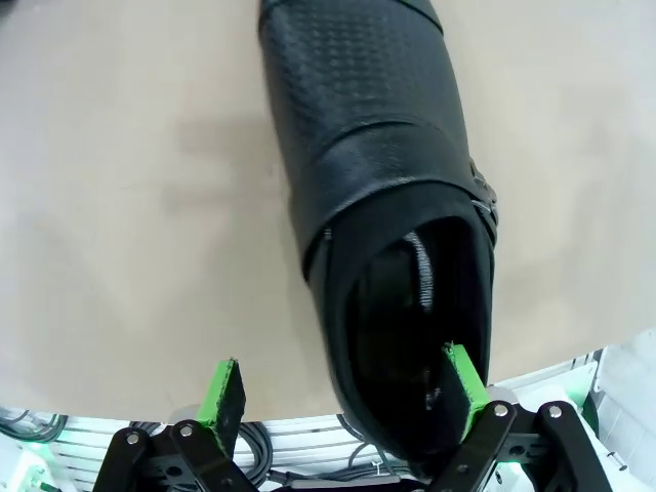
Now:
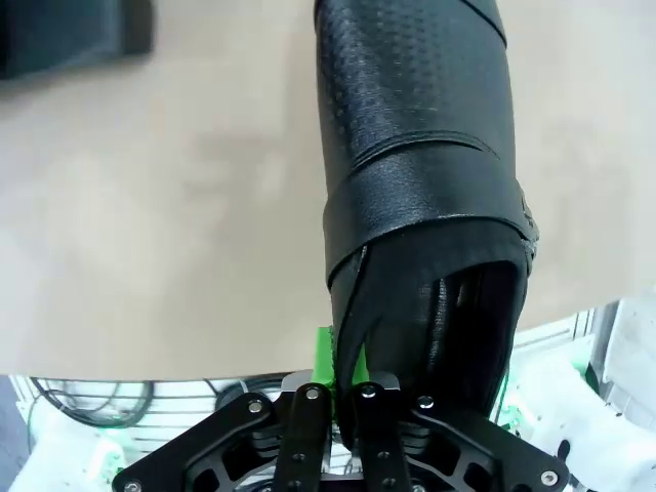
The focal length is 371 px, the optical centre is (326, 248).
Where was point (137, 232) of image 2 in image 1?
out of view
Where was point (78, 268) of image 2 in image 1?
out of view
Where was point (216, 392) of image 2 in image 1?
hidden
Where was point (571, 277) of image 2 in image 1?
[589, 305]
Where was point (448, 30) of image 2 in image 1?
moved
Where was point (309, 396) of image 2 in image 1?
on the gripper
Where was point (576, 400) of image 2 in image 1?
hidden
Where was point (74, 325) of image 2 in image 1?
out of view
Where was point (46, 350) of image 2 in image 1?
out of view
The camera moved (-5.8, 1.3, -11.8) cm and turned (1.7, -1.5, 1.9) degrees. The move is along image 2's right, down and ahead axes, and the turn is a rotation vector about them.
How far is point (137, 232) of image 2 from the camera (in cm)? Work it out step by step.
Same point in image 1: out of view, so can't triangulate
Depth by eye ≈ 28.6 cm
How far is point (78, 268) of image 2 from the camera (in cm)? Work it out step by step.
Same point in image 1: out of view, so can't triangulate
Depth by eye ≈ 28.7 cm
